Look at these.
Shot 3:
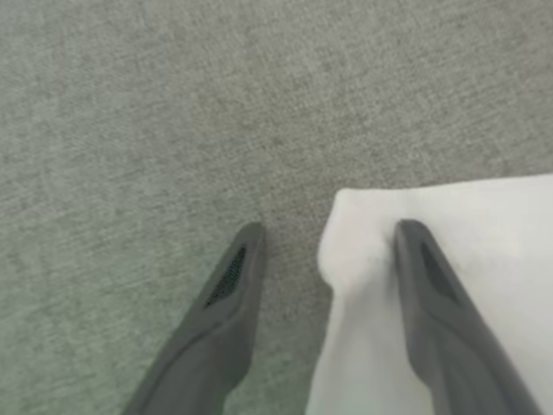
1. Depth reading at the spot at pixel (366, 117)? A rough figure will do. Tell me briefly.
The camera is 4 in from the spot at pixel (366, 117).
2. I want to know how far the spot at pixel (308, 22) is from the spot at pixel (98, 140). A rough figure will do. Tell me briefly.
Just about 2 in.
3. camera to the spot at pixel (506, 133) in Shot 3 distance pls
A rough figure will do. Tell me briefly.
The depth is 4 in.
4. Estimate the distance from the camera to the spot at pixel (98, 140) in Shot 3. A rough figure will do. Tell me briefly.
It's roughly 4 in from the lens.
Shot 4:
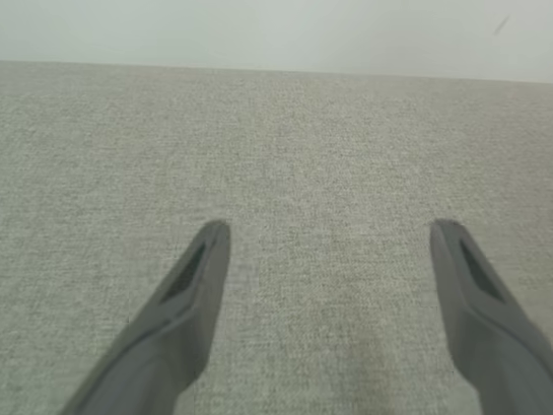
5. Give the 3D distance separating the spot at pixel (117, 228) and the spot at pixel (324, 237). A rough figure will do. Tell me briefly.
Close to 3 in.
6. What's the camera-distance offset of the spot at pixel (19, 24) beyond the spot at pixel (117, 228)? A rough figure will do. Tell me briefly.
The spot at pixel (19, 24) sits 11 in further back.
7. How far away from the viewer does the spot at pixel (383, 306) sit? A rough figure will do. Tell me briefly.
Estimated at 6 in.
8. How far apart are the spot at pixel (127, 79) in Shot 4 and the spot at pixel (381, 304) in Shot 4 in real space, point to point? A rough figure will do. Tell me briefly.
Somewhere around 9 in.
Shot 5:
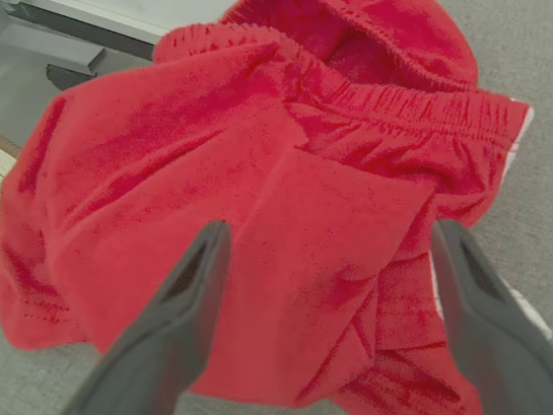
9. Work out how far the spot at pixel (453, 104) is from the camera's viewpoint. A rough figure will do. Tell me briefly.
Somewhere near 7 in.
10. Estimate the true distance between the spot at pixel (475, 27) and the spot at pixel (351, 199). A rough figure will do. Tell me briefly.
Somewhere around 7 in.
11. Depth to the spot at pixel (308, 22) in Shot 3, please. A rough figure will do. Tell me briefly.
Around 5 in.
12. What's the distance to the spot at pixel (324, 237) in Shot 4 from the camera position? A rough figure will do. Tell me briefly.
I'd estimate 7 in.
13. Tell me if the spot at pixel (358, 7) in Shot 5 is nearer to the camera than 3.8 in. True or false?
False
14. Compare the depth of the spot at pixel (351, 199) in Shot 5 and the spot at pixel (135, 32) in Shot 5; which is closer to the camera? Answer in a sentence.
The closer one is the spot at pixel (351, 199) in Shot 5.
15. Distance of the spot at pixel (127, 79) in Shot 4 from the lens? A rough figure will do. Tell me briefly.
Depth: 12 in.
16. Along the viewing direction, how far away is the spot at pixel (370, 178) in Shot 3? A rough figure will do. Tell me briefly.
4 in.
